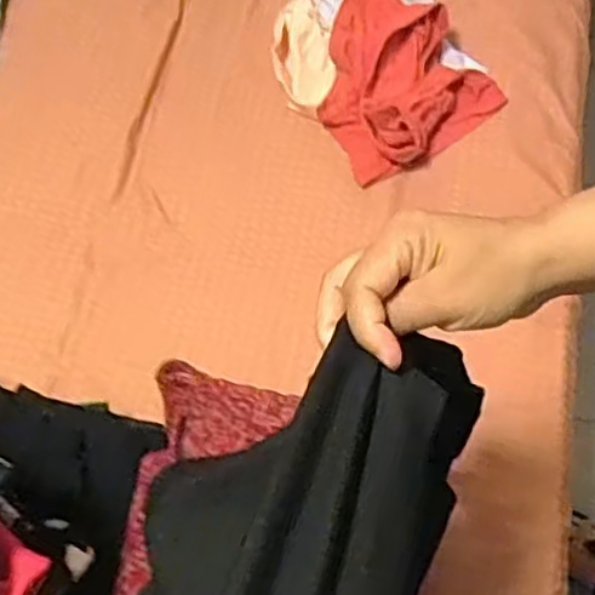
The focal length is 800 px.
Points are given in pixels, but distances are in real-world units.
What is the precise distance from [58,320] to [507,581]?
52.8cm

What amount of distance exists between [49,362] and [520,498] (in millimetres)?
497

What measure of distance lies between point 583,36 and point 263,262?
502mm

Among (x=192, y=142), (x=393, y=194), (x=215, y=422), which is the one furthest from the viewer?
(x=192, y=142)

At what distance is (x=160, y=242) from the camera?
0.937m

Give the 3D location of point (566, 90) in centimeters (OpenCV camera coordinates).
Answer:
(33.2, -25.6, 94.5)

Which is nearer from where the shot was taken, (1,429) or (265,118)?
(1,429)

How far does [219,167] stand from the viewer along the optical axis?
0.973m

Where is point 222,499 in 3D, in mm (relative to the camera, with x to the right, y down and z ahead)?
(-56, 152, 630)

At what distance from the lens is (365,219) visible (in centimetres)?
89.6

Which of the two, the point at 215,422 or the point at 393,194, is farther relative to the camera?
the point at 393,194

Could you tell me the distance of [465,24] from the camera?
0.973 metres

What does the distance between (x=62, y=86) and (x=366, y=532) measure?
77.6 cm

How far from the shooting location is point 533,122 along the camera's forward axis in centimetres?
92.0

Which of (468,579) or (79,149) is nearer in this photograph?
(468,579)

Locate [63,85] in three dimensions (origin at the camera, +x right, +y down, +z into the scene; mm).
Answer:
(-298, -272, 1034)

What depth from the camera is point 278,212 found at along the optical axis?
0.932 meters

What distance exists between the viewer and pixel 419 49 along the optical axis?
93.0cm

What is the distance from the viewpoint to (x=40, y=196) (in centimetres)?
97.6

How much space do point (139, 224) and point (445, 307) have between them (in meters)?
0.633

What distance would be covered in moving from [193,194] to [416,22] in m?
0.338

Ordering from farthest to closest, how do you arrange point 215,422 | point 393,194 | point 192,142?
point 192,142, point 393,194, point 215,422

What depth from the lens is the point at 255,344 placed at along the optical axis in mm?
872
